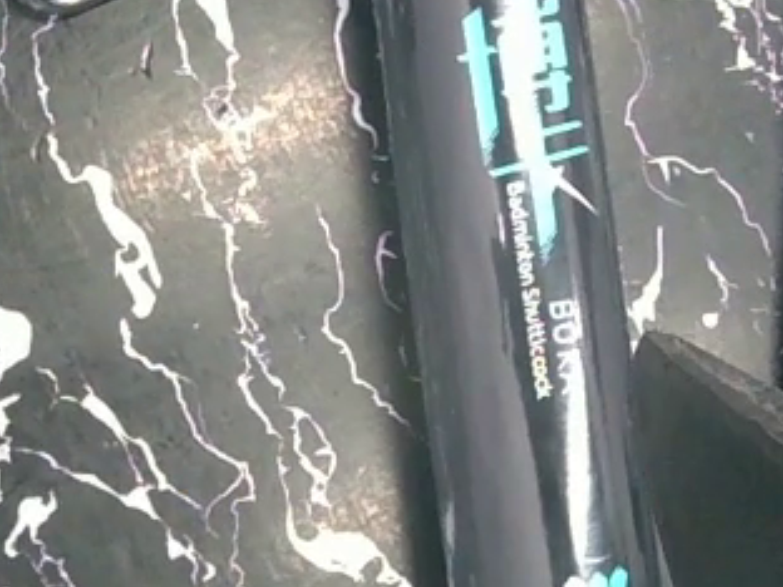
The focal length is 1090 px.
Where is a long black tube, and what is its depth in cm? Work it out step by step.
Pixel: (495, 124)
Edges: (411, 289), (615, 261)
Apparent span = sqrt((615 - 411)^2 + (289 - 261)^2) = 206 px
True span ≈ 6.2 cm
Depth = focal length * true span / apparent span = 1090 * 6.2 / 206 = 32.8 cm
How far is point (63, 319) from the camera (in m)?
0.358
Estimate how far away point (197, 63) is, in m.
0.369
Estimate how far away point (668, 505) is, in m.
0.135
